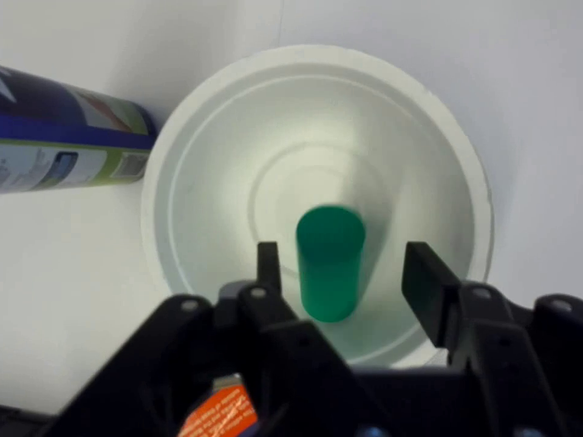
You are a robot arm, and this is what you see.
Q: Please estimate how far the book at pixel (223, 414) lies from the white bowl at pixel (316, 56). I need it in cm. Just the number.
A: 18.1
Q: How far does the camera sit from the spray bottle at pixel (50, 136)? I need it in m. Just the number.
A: 0.156
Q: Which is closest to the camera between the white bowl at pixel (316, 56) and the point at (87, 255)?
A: white bowl at pixel (316, 56)
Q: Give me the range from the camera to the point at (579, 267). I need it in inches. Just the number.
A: 9.5
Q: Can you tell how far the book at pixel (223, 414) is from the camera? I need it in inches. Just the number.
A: 9.0
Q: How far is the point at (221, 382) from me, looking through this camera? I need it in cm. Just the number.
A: 23.1
